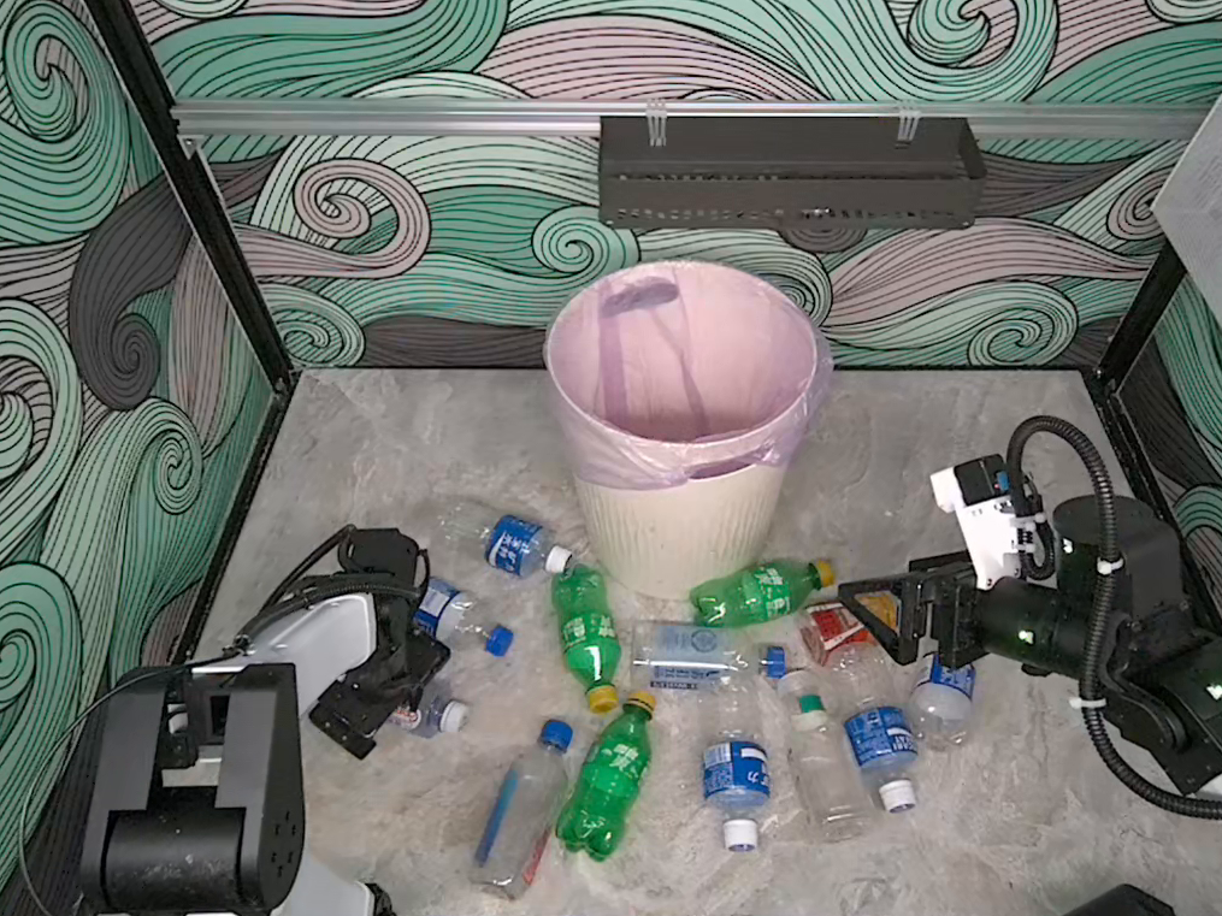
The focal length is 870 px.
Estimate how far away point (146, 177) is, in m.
0.964
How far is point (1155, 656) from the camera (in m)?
0.535
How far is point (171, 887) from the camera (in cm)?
44.3
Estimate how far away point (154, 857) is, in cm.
44.4
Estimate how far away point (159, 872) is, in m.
0.443
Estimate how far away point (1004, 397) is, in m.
1.214
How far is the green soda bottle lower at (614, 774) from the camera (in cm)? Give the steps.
Physical size ≈ 16.3 cm
Opposite edges: (574, 853), (653, 696)
Apparent size = √((653 − 574)² + (853 − 696)²) = 176 px
Depth = focal length × physical size / apparent size = 870 × 16.3 / 176 = 80.6 cm
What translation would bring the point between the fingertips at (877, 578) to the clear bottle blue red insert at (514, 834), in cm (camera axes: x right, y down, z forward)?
-31.6, 26.3, 12.0
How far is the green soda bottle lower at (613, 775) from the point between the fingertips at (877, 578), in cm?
31.4
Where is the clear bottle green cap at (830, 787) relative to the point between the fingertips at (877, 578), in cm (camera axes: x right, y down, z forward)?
-0.8, 23.2, 15.4
